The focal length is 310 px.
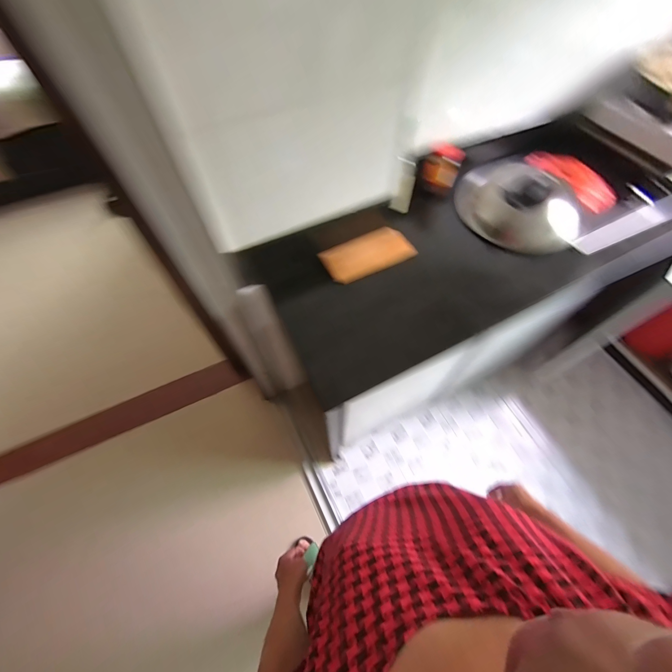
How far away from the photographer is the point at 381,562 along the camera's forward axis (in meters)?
0.291

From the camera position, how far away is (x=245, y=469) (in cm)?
196.3

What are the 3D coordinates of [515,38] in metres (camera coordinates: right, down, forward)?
(0.825, -1.371, 1.427)

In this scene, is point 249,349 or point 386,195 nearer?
point 386,195

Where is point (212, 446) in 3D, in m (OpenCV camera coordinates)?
(-0.771, 0.689, 1.924)

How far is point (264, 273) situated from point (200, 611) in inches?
65.50

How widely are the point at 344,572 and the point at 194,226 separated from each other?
0.595 meters

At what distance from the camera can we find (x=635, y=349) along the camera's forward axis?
57.74 inches

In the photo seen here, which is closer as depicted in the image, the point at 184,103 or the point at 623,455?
the point at 184,103

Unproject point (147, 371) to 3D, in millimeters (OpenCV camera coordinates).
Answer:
(-1293, 245, 2110)

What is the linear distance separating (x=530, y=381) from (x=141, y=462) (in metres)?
2.024

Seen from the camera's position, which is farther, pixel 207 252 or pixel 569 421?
pixel 569 421

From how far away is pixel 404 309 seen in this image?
30.30 inches

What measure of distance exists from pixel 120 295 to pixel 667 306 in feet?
9.716

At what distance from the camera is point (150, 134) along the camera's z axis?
0.451 m

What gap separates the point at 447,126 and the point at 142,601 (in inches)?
115.53

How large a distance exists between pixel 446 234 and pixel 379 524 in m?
0.830

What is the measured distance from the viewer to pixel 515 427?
1384mm

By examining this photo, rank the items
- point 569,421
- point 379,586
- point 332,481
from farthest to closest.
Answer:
point 569,421
point 332,481
point 379,586

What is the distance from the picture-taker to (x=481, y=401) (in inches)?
55.97

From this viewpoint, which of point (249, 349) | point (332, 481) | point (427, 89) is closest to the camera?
point (249, 349)

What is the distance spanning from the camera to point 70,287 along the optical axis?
188.6cm

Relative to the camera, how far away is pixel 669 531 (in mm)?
1177
